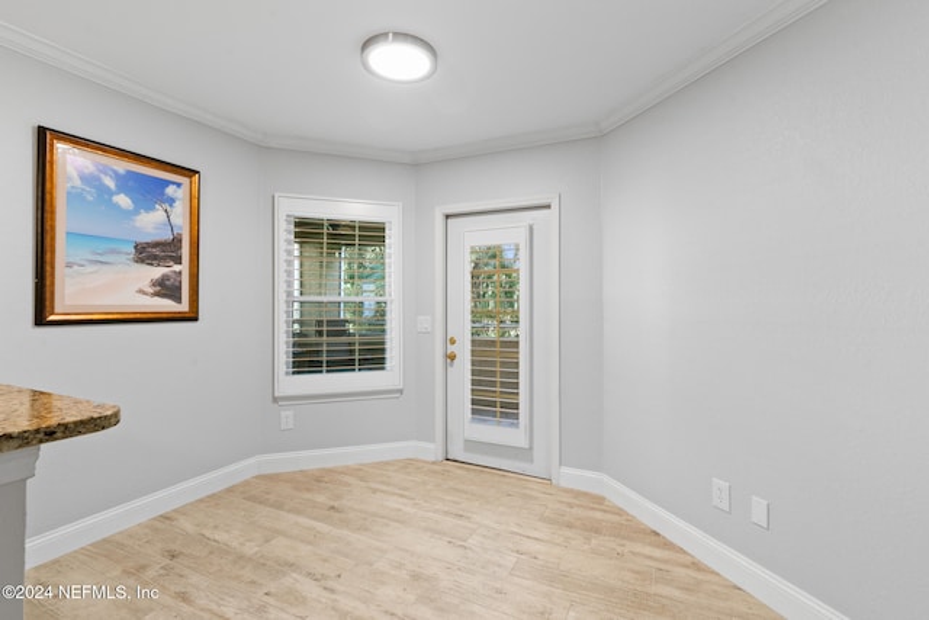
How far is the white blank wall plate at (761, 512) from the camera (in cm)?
191.6
